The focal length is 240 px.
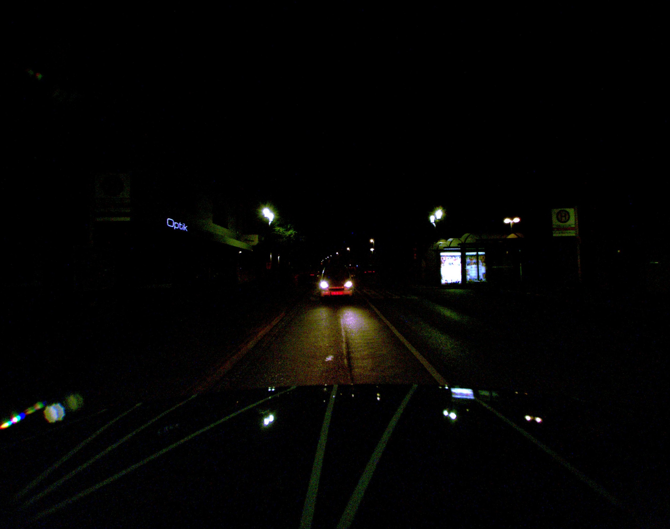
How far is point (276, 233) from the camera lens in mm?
17734

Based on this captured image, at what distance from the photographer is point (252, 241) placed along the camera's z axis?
18.6m

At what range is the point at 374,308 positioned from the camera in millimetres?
8870

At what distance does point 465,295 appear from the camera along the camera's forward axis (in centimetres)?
1153

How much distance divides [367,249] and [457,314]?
62694mm

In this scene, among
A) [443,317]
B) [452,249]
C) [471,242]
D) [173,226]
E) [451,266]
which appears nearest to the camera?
[443,317]

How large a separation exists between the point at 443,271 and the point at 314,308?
338 inches

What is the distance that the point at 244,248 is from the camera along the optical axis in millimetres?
16943

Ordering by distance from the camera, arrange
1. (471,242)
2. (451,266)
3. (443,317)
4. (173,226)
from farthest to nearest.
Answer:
(451,266), (471,242), (173,226), (443,317)

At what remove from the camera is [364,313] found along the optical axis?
791 cm

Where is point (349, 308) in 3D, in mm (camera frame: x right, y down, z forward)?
(496, 1594, 9005)

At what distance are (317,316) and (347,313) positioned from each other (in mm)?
1083

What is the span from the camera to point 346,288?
10055mm

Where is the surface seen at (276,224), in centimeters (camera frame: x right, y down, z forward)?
(-447, -318, 1760)

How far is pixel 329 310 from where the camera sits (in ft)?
28.4

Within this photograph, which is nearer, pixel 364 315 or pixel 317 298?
pixel 364 315

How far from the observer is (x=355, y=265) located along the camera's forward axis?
6290 cm

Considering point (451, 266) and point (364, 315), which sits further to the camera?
point (451, 266)

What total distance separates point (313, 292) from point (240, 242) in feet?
25.8

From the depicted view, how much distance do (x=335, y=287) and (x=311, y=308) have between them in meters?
1.36

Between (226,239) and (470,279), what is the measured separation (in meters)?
18.5

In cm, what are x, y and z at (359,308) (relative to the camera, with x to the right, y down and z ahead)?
(89, 157, 906)
